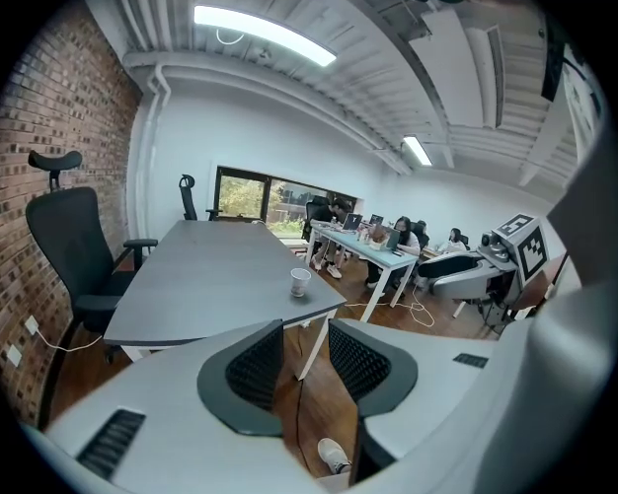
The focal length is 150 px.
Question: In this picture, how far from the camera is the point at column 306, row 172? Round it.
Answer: approx. 270 centimetres

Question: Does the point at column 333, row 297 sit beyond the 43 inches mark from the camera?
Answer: no

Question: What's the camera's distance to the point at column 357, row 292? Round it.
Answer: approx. 199 centimetres

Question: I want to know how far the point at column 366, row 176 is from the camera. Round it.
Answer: approx. 371 centimetres

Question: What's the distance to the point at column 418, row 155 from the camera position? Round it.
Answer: approx. 218 centimetres

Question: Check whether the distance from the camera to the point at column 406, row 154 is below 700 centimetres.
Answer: yes

